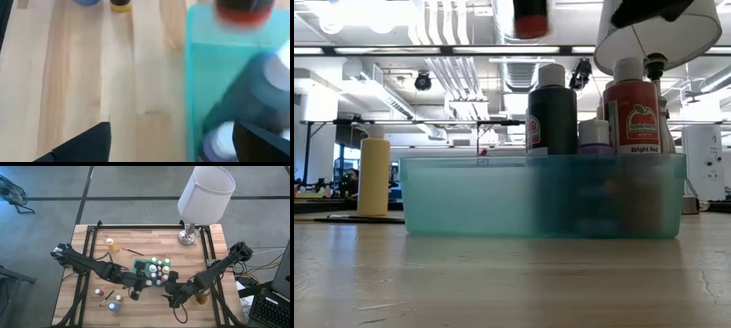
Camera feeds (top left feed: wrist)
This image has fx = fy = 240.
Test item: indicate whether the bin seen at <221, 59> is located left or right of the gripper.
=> Aligning the TCP with the bin seen at <221, 59> requires a shift to the right.
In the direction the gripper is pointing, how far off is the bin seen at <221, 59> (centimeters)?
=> The along-axis distance from the fingertips to the bin seen at <221, 59> works out to 24.0 centimeters.
